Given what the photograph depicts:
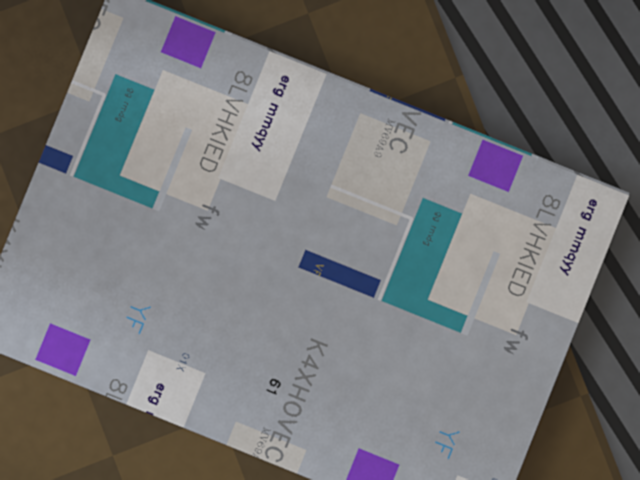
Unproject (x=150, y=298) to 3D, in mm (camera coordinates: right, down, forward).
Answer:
(-56, 19, 470)

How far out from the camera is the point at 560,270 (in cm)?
47.0

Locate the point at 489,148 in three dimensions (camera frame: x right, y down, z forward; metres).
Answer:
(0.056, -0.030, 0.471)

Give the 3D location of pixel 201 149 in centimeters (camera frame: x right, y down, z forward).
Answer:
(-3.9, -3.0, 47.1)

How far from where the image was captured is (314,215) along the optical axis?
1.543ft

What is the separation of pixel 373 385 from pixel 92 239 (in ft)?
0.342

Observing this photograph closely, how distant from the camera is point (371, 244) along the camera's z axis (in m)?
0.470

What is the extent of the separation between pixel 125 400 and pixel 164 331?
0.085 feet

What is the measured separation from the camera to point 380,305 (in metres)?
0.469

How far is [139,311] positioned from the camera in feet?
1.540

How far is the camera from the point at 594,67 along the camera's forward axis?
0.500m

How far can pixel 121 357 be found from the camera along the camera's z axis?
469 mm

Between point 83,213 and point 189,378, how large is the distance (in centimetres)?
6.5

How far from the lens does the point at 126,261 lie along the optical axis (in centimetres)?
47.0

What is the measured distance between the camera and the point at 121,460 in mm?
494

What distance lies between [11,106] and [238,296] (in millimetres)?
107

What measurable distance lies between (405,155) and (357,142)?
0.054 feet

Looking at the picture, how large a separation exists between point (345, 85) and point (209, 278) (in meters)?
0.078
